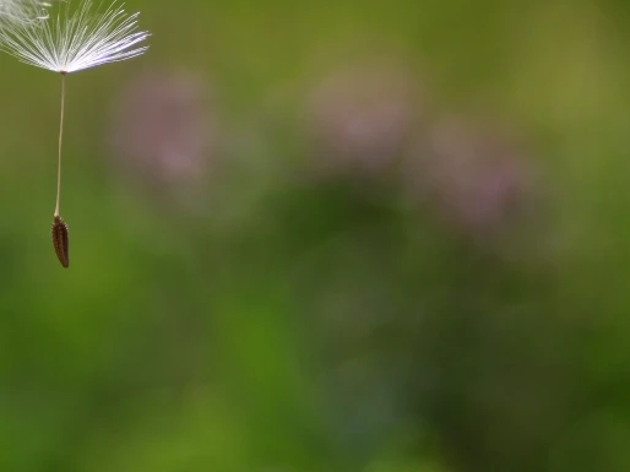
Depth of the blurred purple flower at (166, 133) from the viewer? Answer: 25.3cm
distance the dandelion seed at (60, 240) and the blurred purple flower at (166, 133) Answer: 11.7cm
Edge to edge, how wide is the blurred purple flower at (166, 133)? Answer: 1.8cm
